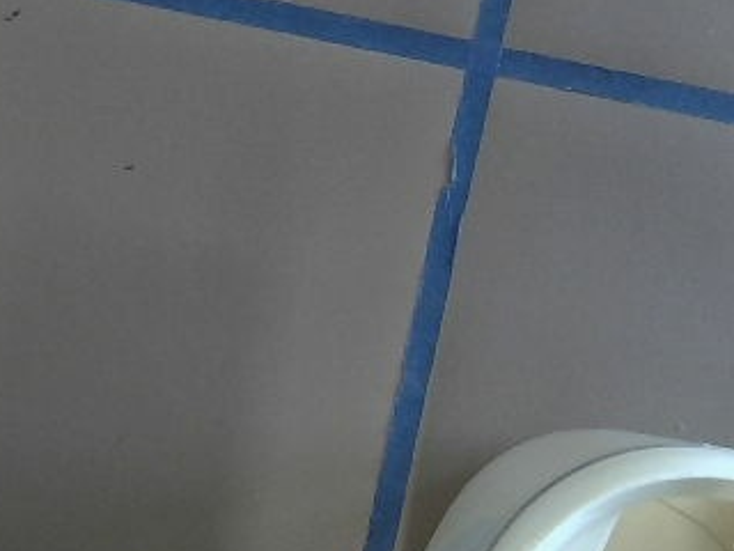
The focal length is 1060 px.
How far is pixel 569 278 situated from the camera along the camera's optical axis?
362 mm

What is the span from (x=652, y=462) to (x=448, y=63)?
0.182 meters

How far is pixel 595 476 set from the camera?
227 millimetres

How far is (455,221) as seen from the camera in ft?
1.191

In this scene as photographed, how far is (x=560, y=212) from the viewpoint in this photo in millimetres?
364

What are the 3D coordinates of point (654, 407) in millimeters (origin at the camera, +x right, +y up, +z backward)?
(97, -45, -360)

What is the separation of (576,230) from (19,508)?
212mm

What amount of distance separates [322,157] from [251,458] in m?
0.105

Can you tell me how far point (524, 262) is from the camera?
36.3cm

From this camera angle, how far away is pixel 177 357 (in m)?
0.359

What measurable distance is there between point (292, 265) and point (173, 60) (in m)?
0.080

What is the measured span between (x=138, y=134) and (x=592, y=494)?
210mm

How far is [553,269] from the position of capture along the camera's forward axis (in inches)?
14.28

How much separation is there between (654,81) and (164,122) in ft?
0.547

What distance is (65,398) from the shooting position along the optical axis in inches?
14.06

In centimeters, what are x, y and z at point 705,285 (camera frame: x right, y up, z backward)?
(11.4, -0.4, -36.3)

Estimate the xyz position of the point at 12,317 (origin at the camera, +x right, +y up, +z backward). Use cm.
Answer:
(-12.1, -1.4, -35.9)

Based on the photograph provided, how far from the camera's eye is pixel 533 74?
36.7cm
